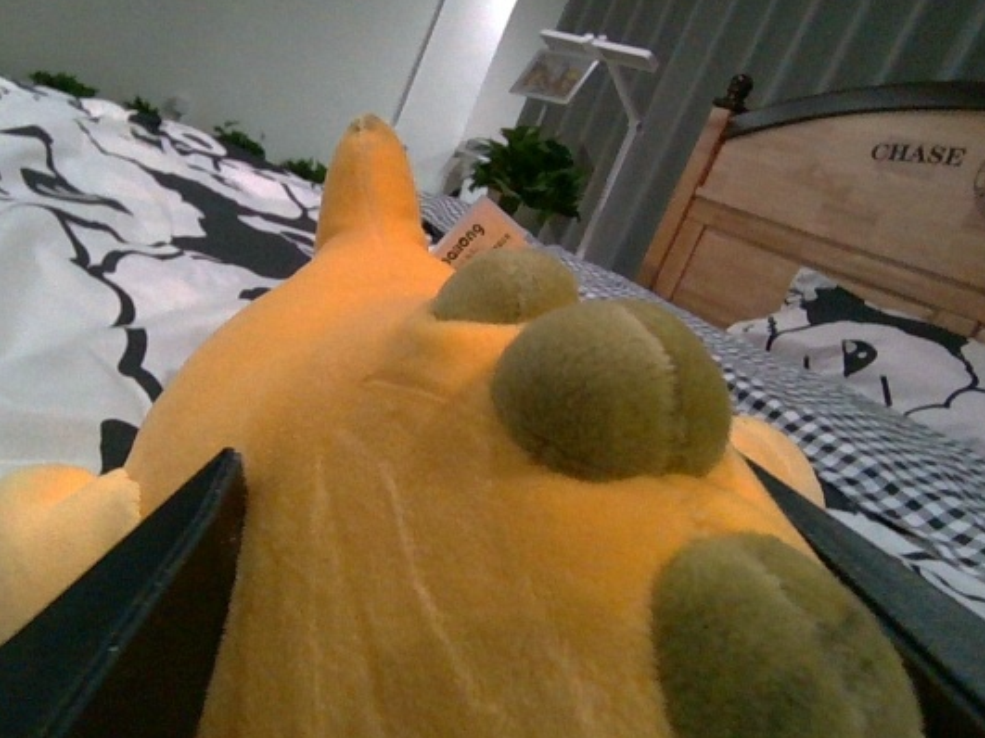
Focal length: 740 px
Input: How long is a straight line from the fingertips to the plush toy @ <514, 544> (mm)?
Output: Approximately 33 millimetres.
